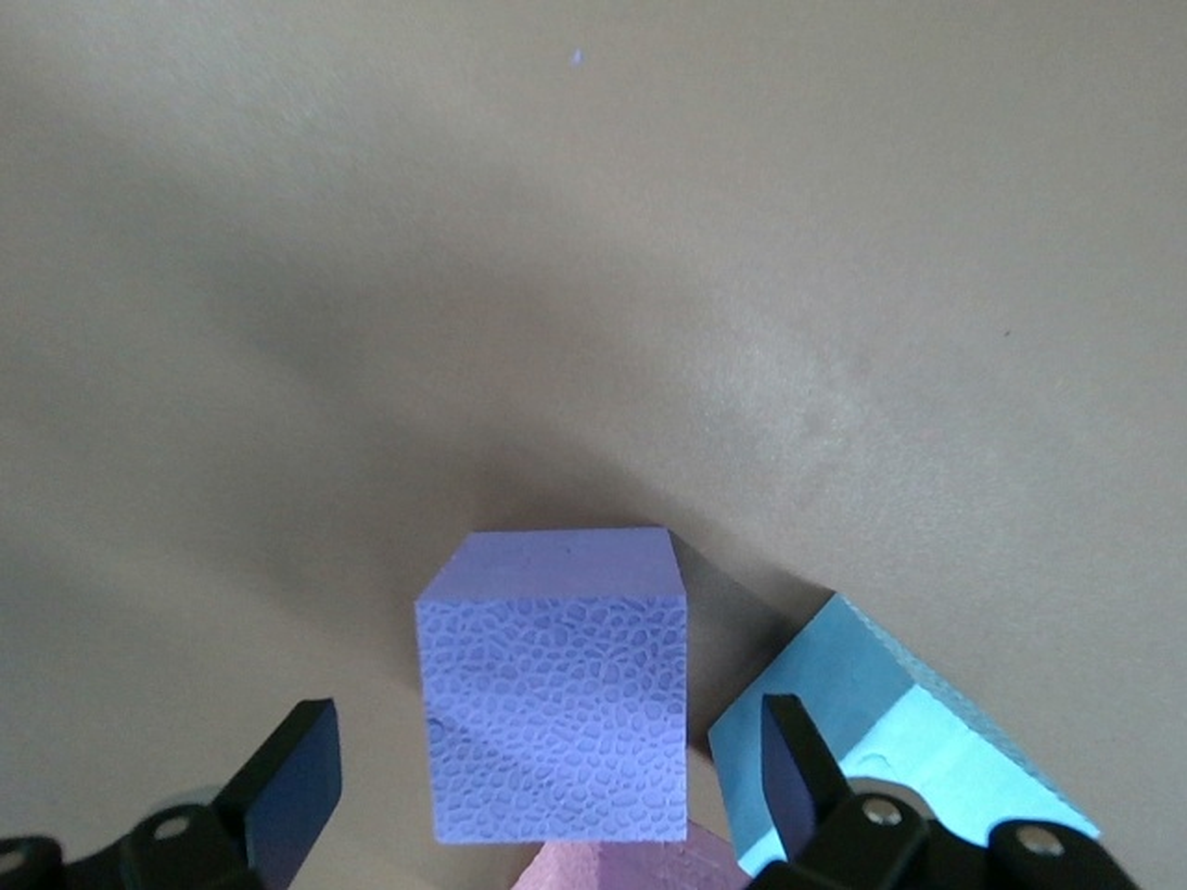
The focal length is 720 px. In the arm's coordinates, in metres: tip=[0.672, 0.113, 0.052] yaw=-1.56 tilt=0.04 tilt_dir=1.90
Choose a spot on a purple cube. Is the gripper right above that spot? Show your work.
Purple cube: pixel (549, 631)
Spot straight below the gripper: (550, 709)
Error right in the image ~ 0.000 m
Error up in the image ~ 0.020 m
Image right, in the arm's axes = (cos(yaw), sin(yaw)) = (cos(-1.56), sin(-1.56)) = (0.011, -1.000)
Image up, in the arm's axes = (-sin(yaw), cos(yaw)) = (1.000, 0.011)
Move = error right * image right + error up * image up = 0.000 * (0.011, -1.000) + 0.020 * (1.000, 0.011) = (0.020, 0.000) m
New position = tip + move = (0.672, 0.113) + (0.020, 0.000) = (0.692, 0.113) m
Distance to move = sqrt(0.020**2 + 0.000**2) = 0.02000 m
Lined up (within 0.02 m)? 0.02000 >= 0.02, so no
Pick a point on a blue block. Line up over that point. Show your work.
Blue block: pixel (893, 722)
Spot straight below the gripper: (550, 709)
Error right in the image ~ 0.079 m
Error up in the image ~ -0.004 m
Image right, in the arm's axes = (cos(yaw), sin(yaw)) = (cos(-1.56), sin(-1.56)) = (0.011, -1.000)
Image up, in the arm's axes = (-sin(yaw), cos(yaw)) = (1.000, 0.011)
Move = error right * image right + error up * image up = 0.079 * (0.011, -1.000) + (-0.004) * (1.000, 0.011) = (-0.003, -0.079) m
New position = tip + move = (0.672, 0.113) + (-0.003, -0.079) = (0.669, 0.034) m
Distance to move = sqrt((-0.003)**2 + (-0.079)**2) = 0.079 m
Already lined up (within 0.02 m)? 0.079 >= 0.02, so no
